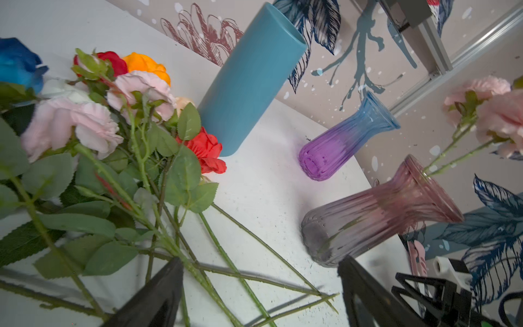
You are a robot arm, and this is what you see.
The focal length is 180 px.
### Approaching the pink bloom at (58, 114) to sweep it over to the purple-blue vase: come at it from the right or left, in camera terms?
[A] left
[B] right
[A] left

### If you edit the photo so the purple-blue vase and the pink bloom trade places, would the purple-blue vase then be on the left or right of the pink bloom?
[A] right
[B] left
[B] left

